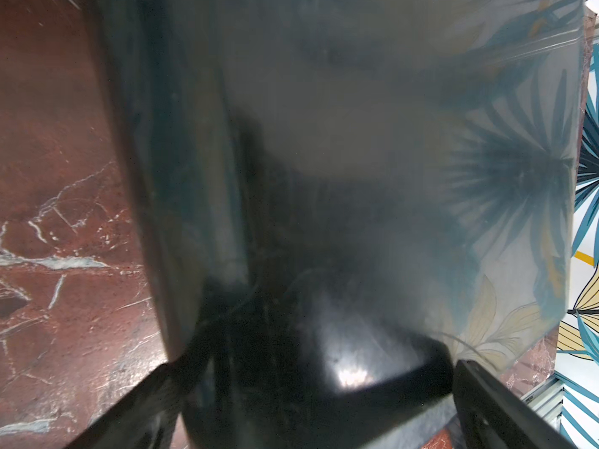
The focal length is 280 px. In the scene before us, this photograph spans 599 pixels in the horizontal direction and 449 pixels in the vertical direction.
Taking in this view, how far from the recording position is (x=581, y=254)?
1.973 ft

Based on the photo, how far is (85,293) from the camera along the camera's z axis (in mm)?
204

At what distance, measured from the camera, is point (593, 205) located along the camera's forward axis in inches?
22.69

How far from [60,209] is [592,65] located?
3.031 ft

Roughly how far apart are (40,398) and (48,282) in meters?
0.074

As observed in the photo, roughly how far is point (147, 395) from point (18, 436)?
0.203 meters

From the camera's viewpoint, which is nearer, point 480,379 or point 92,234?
point 480,379

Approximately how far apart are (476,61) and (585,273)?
77.4 cm

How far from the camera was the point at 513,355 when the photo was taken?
127 mm

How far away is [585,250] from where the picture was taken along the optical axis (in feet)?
1.953

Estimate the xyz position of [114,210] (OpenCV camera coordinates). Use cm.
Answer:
(-12.8, -1.0, 20.5)

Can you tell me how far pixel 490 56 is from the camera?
0.104 meters

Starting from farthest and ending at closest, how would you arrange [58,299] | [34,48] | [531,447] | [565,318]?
[565,318] > [58,299] > [34,48] > [531,447]

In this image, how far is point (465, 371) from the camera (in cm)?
8.7

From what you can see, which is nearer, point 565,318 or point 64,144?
point 64,144

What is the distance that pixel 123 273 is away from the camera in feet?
0.699

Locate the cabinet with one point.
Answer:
(350, 136)

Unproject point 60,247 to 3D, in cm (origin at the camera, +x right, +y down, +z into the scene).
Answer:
(-15.5, 1.3, 19.5)
